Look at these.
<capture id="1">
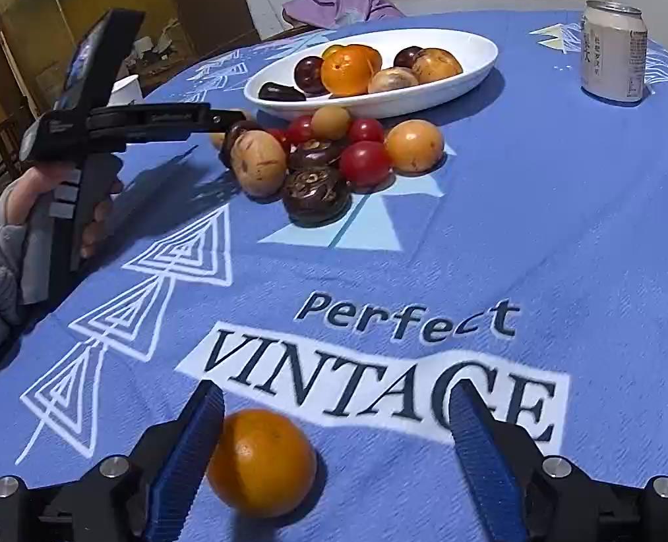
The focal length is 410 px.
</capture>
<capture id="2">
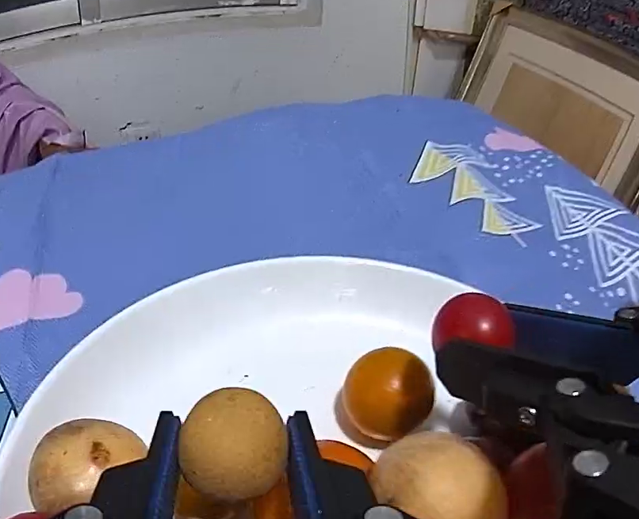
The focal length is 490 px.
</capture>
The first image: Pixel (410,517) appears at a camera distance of 4.4 inches.
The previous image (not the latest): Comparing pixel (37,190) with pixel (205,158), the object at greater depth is pixel (205,158).
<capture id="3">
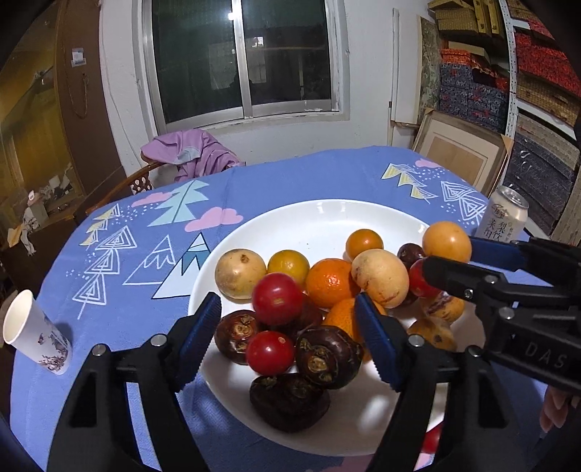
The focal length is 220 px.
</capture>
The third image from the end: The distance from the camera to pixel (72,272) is 10.1 inches.
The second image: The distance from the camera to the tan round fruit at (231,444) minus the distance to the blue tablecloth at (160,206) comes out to -8.8 inches.
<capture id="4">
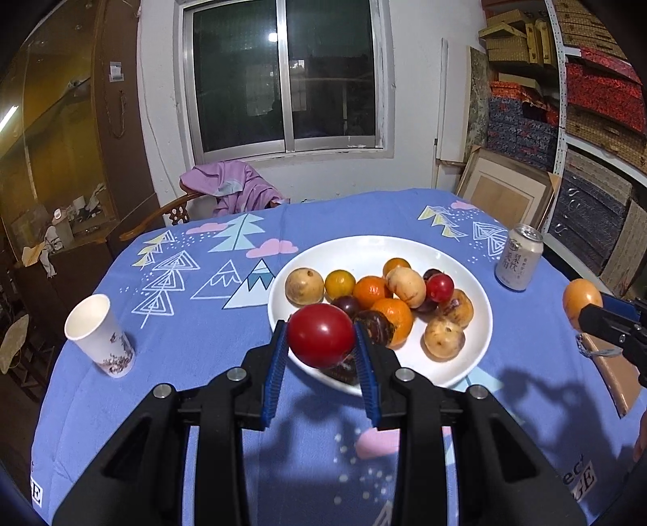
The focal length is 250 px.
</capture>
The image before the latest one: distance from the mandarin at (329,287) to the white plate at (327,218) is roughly 4.7 inches
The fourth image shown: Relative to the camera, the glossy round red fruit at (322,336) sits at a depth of 4.1 inches.
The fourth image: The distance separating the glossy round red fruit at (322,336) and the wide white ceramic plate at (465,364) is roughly 6.6 inches.
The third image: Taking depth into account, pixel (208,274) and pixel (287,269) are 2.7 inches apart.
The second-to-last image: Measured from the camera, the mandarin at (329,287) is 6.3 inches away.
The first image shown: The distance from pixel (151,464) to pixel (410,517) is 3.2 inches.
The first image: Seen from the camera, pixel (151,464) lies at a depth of 2.9 inches.
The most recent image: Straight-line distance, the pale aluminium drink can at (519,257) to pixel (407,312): 8.5 inches.
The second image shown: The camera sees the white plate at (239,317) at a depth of 8.8 inches.
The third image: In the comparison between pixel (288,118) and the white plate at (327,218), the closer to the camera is the white plate at (327,218).
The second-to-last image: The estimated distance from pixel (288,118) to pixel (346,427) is 51.7 inches.
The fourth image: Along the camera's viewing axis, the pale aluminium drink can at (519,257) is 10.7 inches out.
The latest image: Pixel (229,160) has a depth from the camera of 50.5 inches.
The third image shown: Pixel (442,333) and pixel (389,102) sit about 56.8 inches from each other.
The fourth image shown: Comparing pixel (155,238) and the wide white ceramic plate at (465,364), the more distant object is pixel (155,238).
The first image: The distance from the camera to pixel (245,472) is 4.2 inches.
